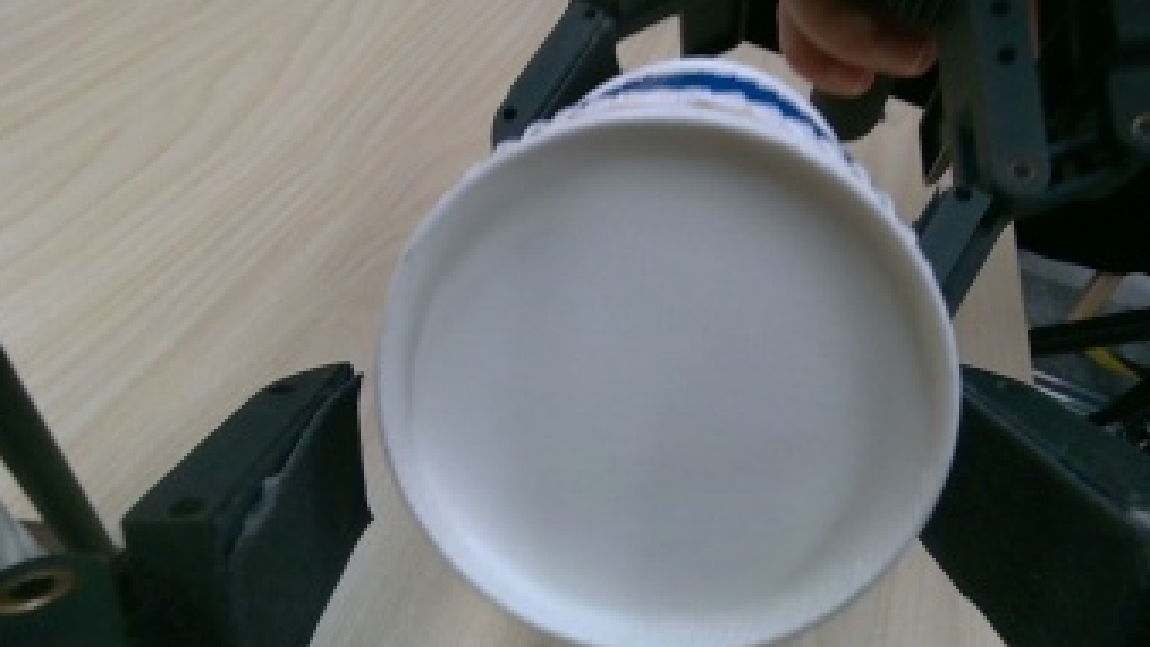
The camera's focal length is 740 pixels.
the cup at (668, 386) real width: 2.3 inches
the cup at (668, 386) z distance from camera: 3.1 inches
